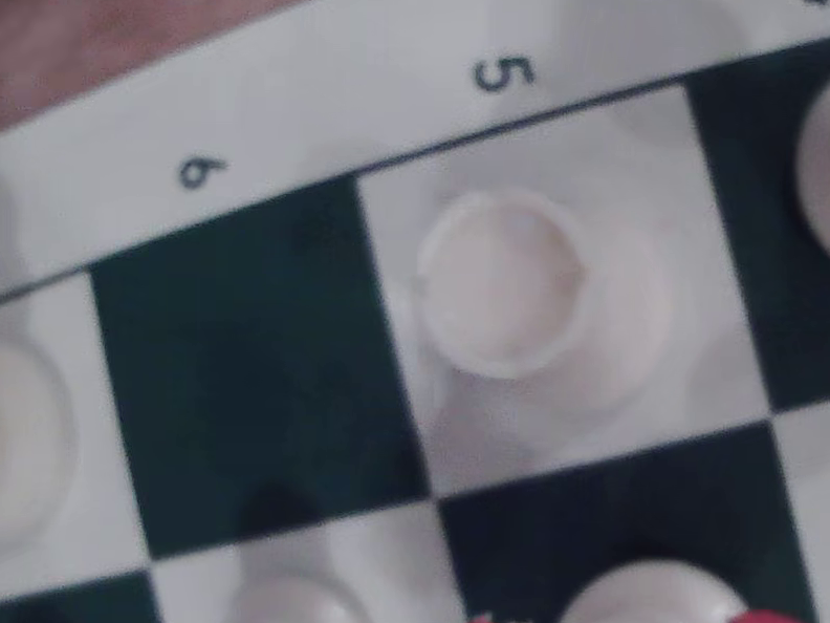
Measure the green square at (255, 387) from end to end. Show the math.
Real size ~ 3.7 cm
Edge pixels: (215, 220), (290, 527)
Apparent size = sqrt((290 - 215)**2 + (527 - 220)**2) = 316 px
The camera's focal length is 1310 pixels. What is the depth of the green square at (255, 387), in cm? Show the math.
Depth = focal length * real size / apparent size = 1310 * 3.7 / 316 = 15.3 cm
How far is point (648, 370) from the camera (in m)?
0.132
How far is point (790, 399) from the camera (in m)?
0.134
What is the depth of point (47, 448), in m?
0.142
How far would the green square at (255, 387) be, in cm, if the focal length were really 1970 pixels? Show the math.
Depth = focal length * real size / apparent size = 1970 * 3.7 / 316 = 23.1 cm
